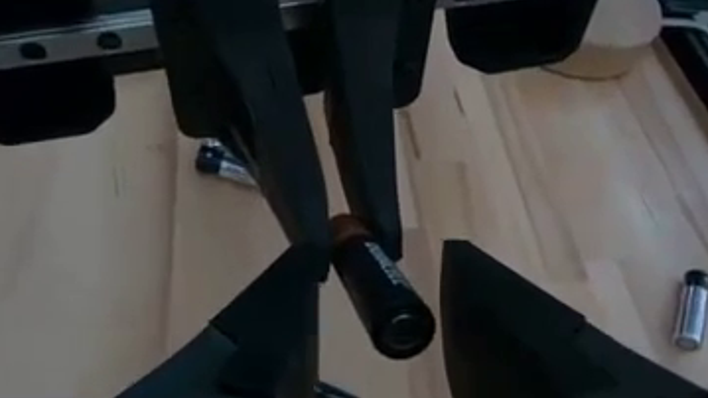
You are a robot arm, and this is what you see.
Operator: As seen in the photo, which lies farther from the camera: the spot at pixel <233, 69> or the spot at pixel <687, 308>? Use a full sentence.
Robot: Of the spot at pixel <233, 69> and the spot at pixel <687, 308>, the more remote from the camera is the spot at pixel <687, 308>.
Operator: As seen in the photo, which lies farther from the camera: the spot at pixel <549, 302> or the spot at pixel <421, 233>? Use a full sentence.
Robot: Of the spot at pixel <549, 302> and the spot at pixel <421, 233>, the more remote from the camera is the spot at pixel <421, 233>.
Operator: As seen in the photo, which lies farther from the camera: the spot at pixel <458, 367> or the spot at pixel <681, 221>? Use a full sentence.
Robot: Of the spot at pixel <458, 367> and the spot at pixel <681, 221>, the more remote from the camera is the spot at pixel <681, 221>.
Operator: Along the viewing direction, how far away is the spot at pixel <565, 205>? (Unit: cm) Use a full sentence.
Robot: The spot at pixel <565, 205> appears at a camera distance of 40.4 cm.
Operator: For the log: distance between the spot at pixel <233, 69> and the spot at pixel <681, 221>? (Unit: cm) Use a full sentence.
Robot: Going straight from the spot at pixel <233, 69> to the spot at pixel <681, 221> covers 36.5 cm.
